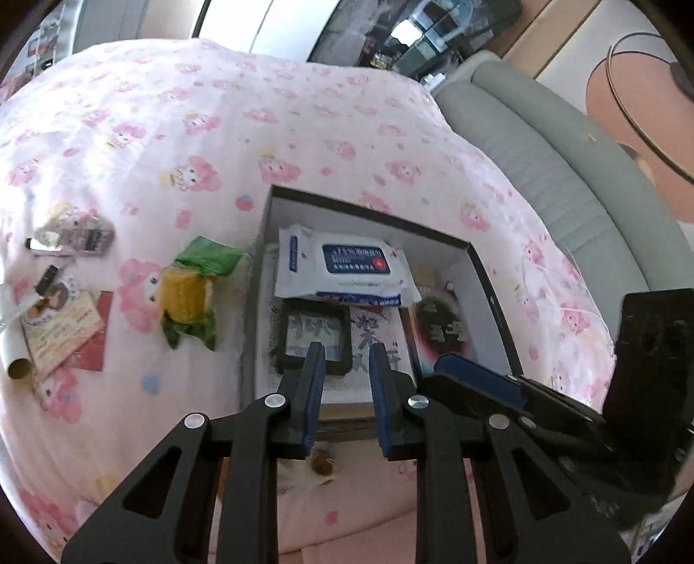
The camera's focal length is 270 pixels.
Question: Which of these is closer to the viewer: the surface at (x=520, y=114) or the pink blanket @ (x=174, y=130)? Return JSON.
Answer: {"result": "pink blanket @ (x=174, y=130)"}

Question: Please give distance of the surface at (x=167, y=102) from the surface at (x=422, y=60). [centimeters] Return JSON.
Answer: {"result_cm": 186.0}

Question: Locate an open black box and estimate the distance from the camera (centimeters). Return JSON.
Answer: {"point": [490, 297], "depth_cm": 31.0}

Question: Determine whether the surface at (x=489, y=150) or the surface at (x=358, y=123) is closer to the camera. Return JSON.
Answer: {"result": "surface at (x=358, y=123)"}

